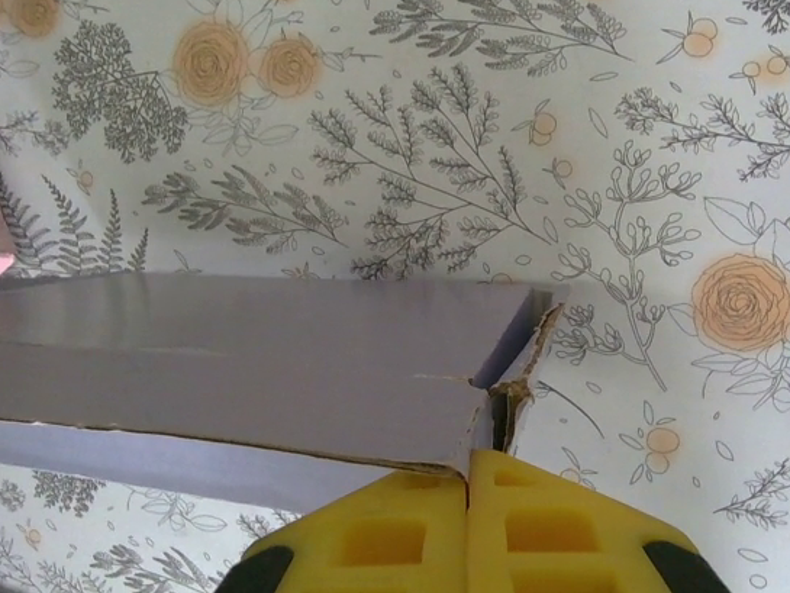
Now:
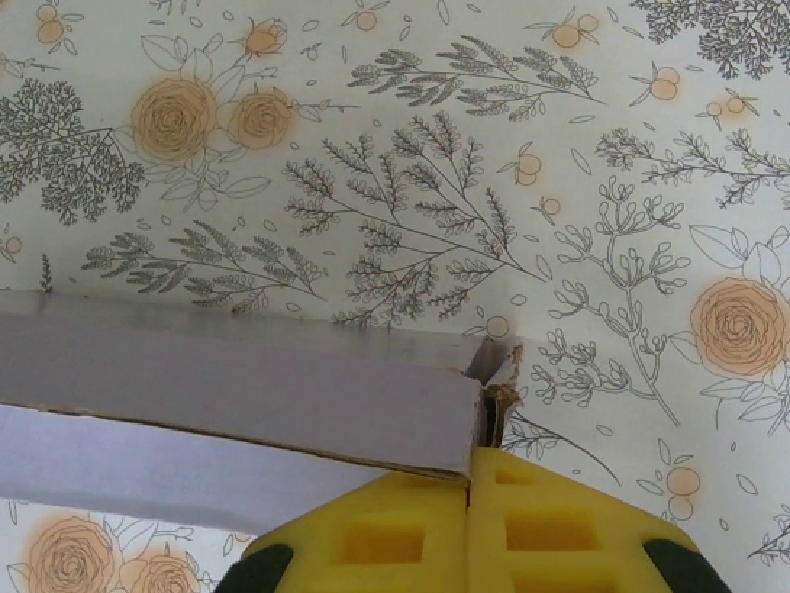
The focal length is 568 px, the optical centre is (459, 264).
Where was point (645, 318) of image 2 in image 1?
[646, 287]
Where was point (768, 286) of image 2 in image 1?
[780, 265]
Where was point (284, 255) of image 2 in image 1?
[310, 202]
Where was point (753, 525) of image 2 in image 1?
[724, 486]
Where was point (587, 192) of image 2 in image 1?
[601, 155]
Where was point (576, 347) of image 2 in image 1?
[574, 309]
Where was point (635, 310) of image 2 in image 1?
[636, 279]
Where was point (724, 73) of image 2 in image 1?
[770, 26]
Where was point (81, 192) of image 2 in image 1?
[136, 132]
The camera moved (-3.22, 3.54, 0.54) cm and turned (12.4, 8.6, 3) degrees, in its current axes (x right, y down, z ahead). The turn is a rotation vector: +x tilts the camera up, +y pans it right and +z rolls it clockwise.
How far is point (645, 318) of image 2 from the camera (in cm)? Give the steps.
Match in image 1: (646, 287)
Lens distortion: small
With the camera's turn undone = (646, 287) rotated by (-12.4, -8.6, -3) degrees = (563, 402)
Parallax in y = 402 - 318 = 84 px
Pixels from centre = 402 - 264 = 138 px
Depth = (focal length * move down - pixels from centre * move ahead) / parallax = (568 * 3.54 - 138 * 0.54) / 84 = (2010.72 - 74.52) / 84 = 1936.2 / 84 = 23.1 cm
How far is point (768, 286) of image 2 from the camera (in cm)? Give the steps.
Match in image 1: (780, 265)
Lens distortion: small
With the camera's turn undone = (780, 265) rotated by (-12.4, -8.6, -3) degrees = (683, 372)
Parallax in y = 372 - 286 = 86 px
Pixels from centre = 372 - 264 = 108 px
Depth = (focal length * move down - pixels from centre * move ahead) / parallax = (568 * 3.54 - 108 * 0.54) / 86 = (2010.72 - 58.32) / 86 = 1952.4 / 86 = 22.7 cm
